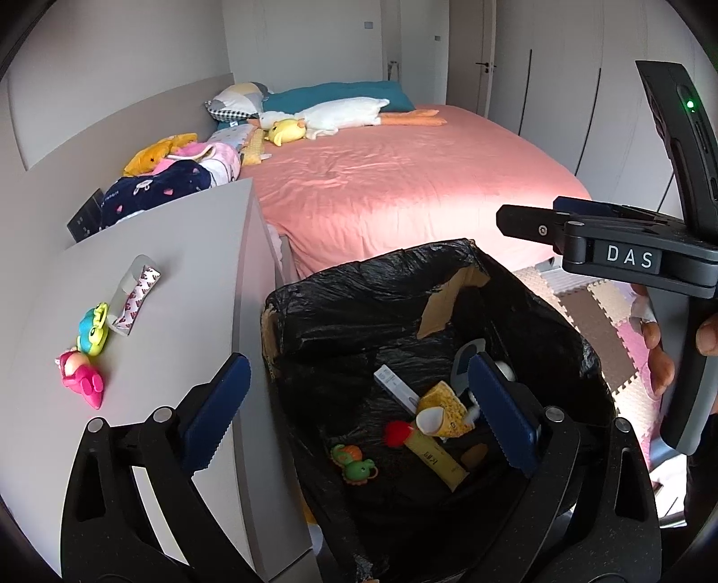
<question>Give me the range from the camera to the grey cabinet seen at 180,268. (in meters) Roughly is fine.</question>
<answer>0.26 metres.</answer>
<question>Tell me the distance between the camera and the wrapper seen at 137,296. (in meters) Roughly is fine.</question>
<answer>0.22 metres.</answer>
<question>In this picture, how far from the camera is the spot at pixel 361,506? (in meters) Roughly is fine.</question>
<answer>0.31 metres.</answer>
